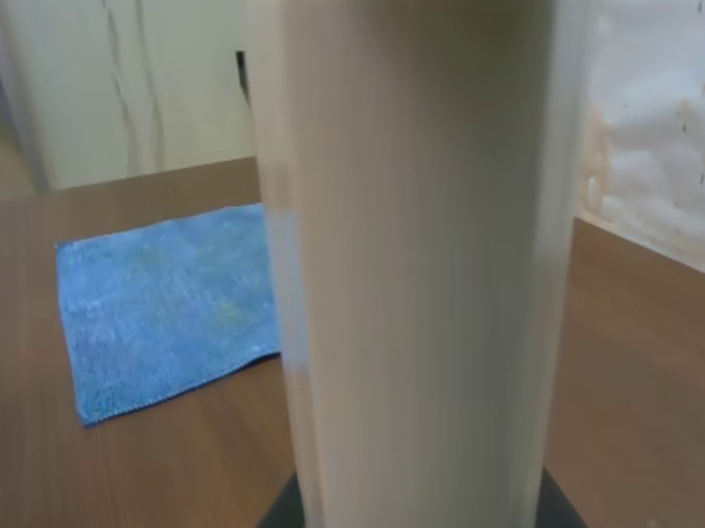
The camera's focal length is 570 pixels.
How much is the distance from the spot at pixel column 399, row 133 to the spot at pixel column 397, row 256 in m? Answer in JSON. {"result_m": 0.010}
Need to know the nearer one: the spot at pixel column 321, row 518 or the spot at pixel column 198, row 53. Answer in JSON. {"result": "spot at pixel column 321, row 518"}
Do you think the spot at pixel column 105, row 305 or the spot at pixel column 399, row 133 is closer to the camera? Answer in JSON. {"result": "spot at pixel column 399, row 133"}
